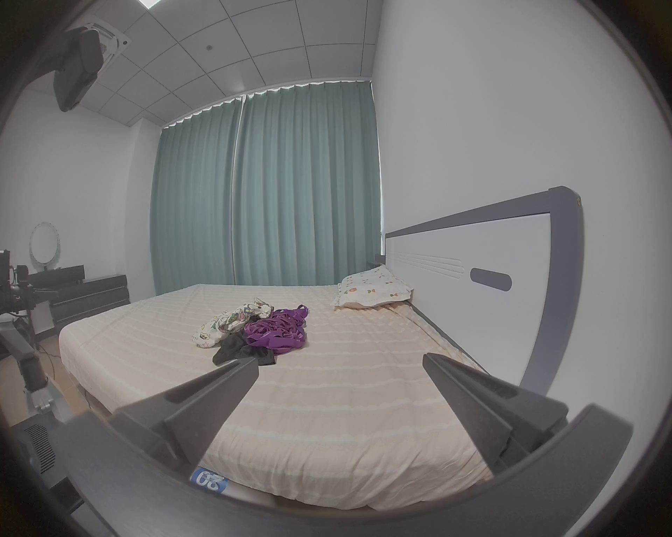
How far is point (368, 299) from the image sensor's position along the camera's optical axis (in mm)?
979

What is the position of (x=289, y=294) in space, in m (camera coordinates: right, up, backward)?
(-0.345, -0.197, -1.358)

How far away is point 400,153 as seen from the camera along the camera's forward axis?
1.078 meters

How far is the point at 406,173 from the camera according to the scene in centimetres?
101.5

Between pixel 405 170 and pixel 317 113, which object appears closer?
pixel 405 170

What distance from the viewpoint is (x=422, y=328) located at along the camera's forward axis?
0.691 meters

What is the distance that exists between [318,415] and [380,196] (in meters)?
1.931

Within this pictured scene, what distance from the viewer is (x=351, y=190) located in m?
1.871

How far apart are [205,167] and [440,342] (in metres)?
2.923

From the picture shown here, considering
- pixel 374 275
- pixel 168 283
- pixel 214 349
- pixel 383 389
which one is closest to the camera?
pixel 383 389

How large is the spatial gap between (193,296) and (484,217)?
1791 mm

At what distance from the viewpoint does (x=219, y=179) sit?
188.5 cm

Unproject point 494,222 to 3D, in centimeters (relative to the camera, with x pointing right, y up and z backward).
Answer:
(39.6, 11.6, -35.4)

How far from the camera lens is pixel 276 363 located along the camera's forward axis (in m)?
0.511

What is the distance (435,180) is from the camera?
0.665m

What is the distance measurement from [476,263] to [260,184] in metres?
2.141

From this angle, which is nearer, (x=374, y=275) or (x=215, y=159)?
(x=374, y=275)

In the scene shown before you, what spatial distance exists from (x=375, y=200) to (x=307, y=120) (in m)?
1.281

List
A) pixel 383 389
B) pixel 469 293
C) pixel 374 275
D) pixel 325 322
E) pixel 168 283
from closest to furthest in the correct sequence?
pixel 383 389
pixel 469 293
pixel 325 322
pixel 374 275
pixel 168 283

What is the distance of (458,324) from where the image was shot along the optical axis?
19.96 inches

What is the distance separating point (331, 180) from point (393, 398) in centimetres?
197.4

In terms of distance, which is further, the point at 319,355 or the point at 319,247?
the point at 319,247

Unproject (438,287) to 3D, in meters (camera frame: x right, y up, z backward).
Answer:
(0.411, -0.073, -0.662)
